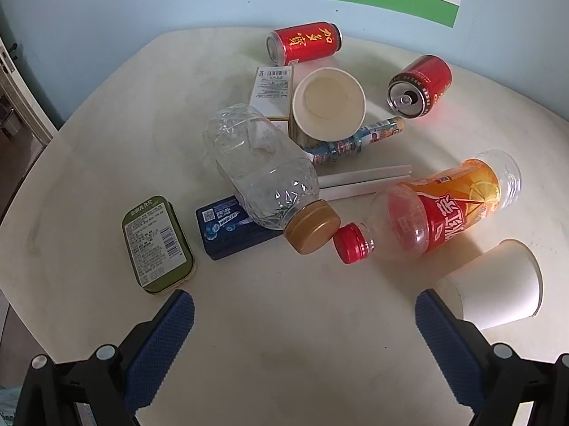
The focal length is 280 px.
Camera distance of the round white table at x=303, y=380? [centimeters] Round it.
about 20 cm
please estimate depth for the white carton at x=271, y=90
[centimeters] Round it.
about 29 cm
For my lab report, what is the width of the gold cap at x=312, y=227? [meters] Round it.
about 0.04 m
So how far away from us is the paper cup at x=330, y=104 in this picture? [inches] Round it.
about 10 in
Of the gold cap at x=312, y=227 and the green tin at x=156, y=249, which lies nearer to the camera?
the gold cap
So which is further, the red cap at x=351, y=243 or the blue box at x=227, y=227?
the blue box
